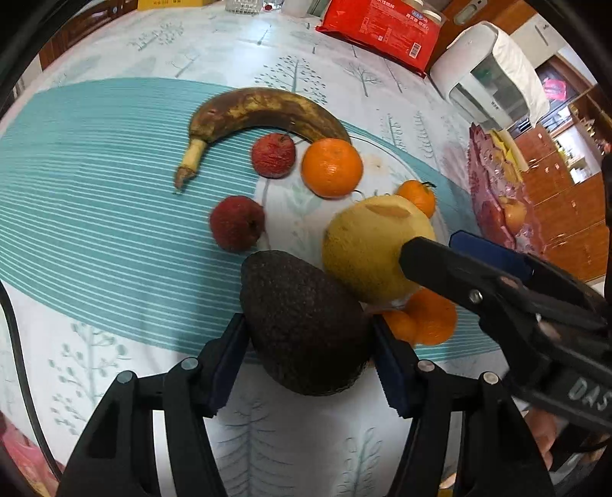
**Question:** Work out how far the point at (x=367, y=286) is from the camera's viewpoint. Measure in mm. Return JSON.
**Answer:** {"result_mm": 115}

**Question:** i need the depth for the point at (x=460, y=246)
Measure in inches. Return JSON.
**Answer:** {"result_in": 5.1}

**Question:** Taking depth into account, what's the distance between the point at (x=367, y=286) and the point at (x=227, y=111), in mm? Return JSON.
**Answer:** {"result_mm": 150}

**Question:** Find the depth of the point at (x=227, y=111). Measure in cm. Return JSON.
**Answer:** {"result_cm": 13.8}

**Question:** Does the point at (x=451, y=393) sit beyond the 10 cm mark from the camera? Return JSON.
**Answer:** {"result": false}

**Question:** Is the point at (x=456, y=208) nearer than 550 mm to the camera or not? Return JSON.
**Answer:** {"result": true}

